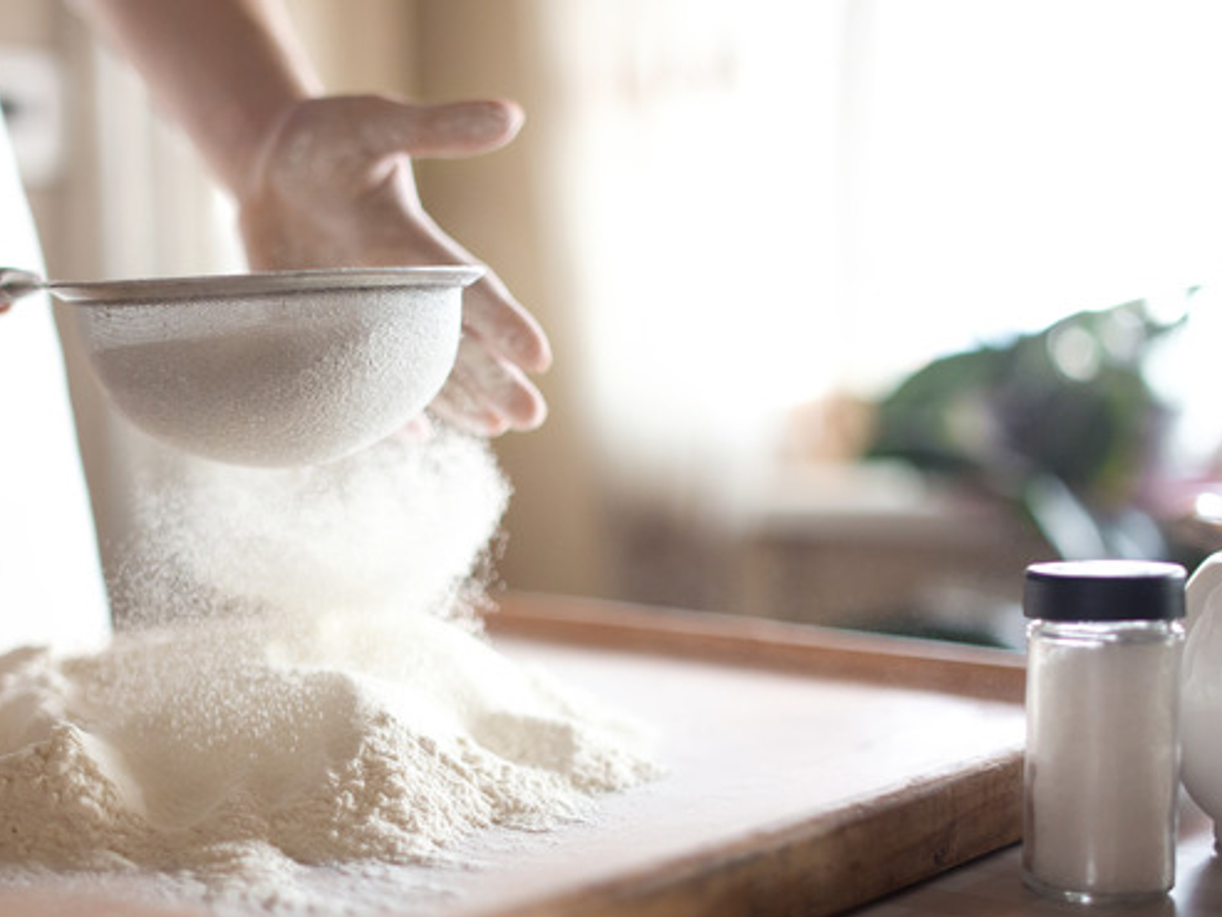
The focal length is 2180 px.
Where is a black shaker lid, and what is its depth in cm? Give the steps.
Location: (1104, 591)
Edges: (1024, 591), (1183, 591)
Apparent size = 1183 - 1024 = 159 px
Real size ~ 5.0 cm
Depth = focal length * real size / apparent size = 2180 * 5.0 / 159 = 68.6 cm
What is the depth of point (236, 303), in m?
0.80
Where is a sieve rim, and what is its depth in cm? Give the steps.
Location: (263, 286)
Edges: (50, 291), (482, 271)
Apparent size = sqrt((482 - 50)**2 + (291 - 271)**2) = 432 px
Real size ~ 15.8 cm
Depth = focal length * real size / apparent size = 2180 * 15.8 / 432 = 79.7 cm
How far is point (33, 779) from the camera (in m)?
0.74
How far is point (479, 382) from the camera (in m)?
0.97
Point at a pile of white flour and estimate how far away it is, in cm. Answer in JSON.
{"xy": [239, 705], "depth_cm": 79.1}
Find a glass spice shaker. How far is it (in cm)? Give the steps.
Location: (1101, 729)
Edges: (1099, 903), (1106, 561)
Apparent size = sqrt((1106 - 1099)**2 + (903 - 561)**2) = 342 px
Real size ~ 11.0 cm
Depth = focal length * real size / apparent size = 2180 * 11.0 / 342 = 70.1 cm
